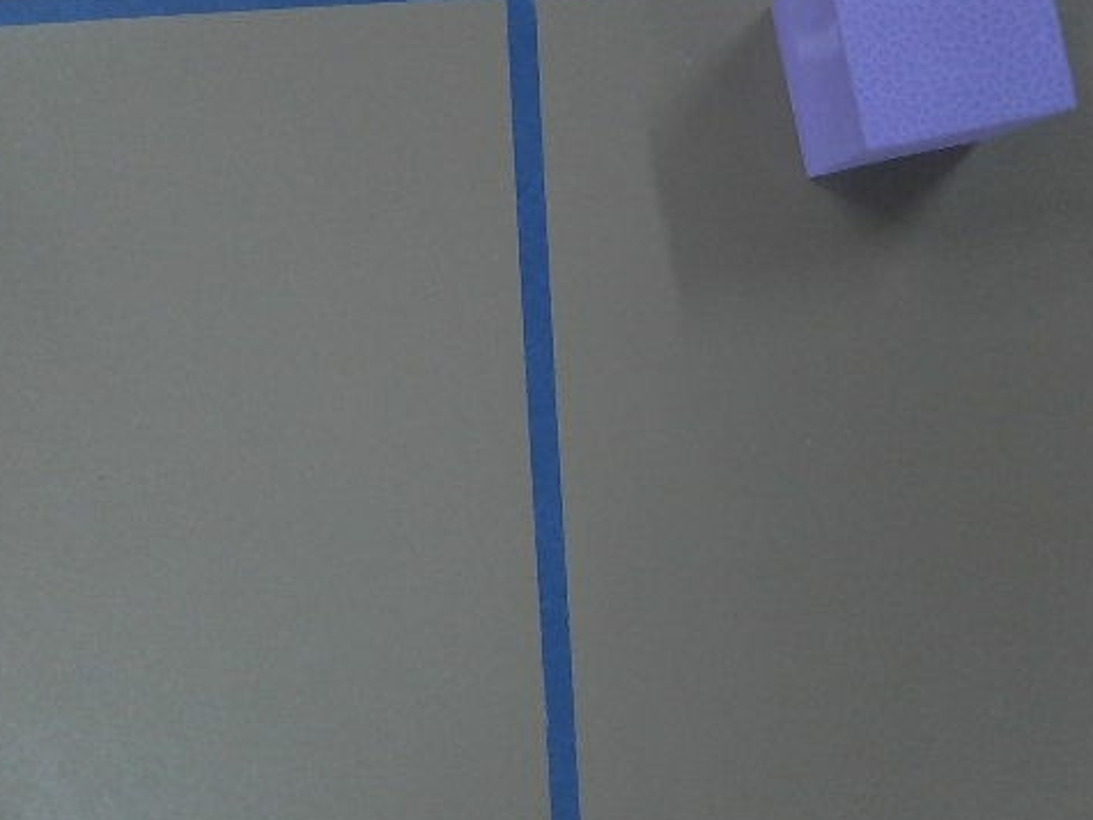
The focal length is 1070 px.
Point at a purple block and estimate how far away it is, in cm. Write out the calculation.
Pixel: (917, 31)
Edge pixels: (786, 66), (1055, 8)
Size in the image = √((1055 - 786)² + (66 - 8)²) = 275 px
Real size ≈ 7.9 cm
Depth = focal length · real size / size in the image = 1070 · 7.9 / 275 = 30.7 cm
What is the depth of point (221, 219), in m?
0.366
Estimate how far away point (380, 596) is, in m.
0.365
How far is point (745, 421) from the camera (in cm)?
36.2
